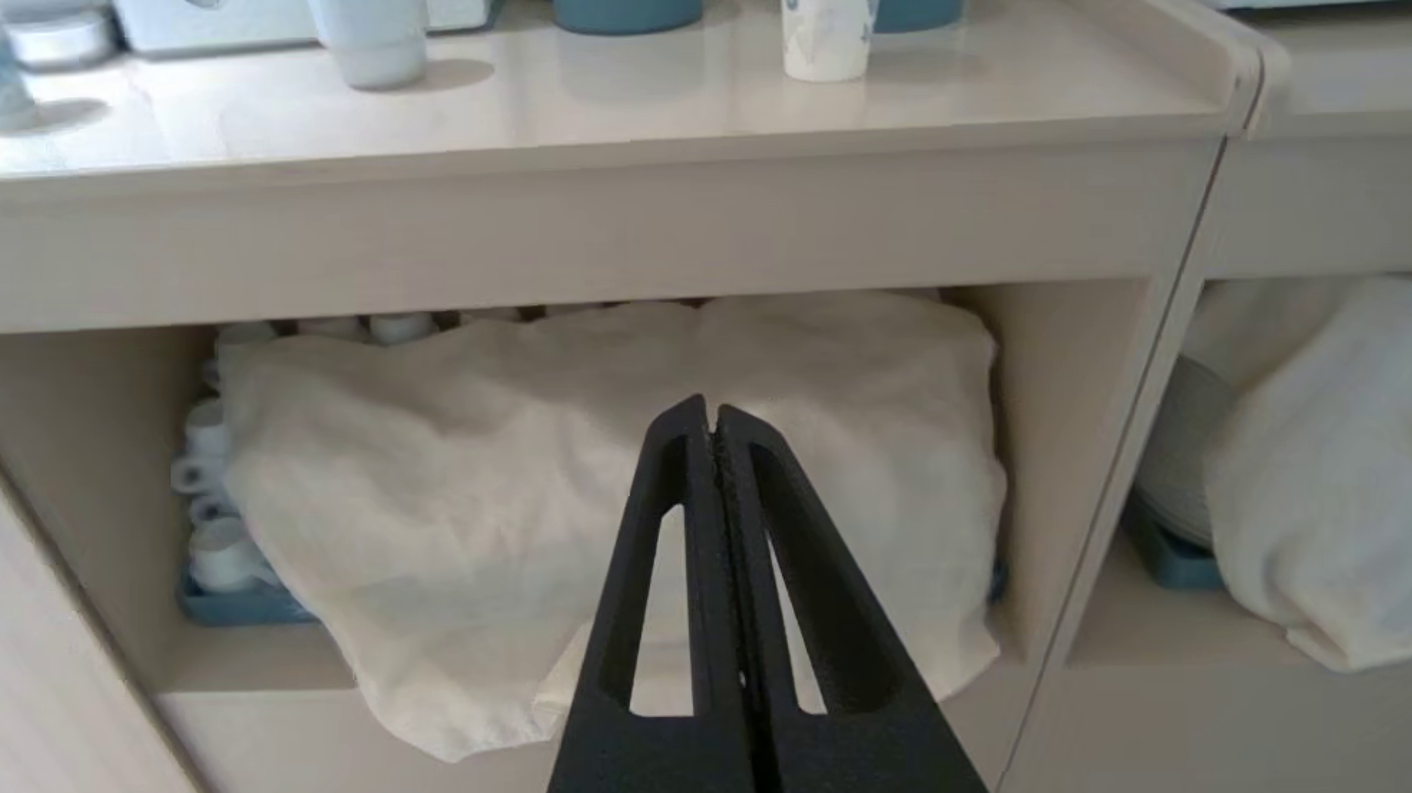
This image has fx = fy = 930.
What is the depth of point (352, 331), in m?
0.94
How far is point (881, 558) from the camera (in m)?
0.83
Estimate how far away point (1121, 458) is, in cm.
67.6
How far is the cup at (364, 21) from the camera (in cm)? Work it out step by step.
Real size ≈ 7.0 cm
Edge pixels: (319, 32), (425, 7)
Size in the image = sqrt((425 - 319)^2 + (32 - 7)^2) = 109 px
Depth = focal length * real size / size in the image = 930 * 7.0 / 109 = 59.7 cm
